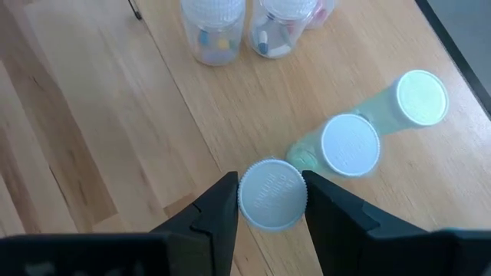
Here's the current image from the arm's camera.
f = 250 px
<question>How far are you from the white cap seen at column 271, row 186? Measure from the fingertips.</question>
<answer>About 1.7 cm straight-line.</answer>
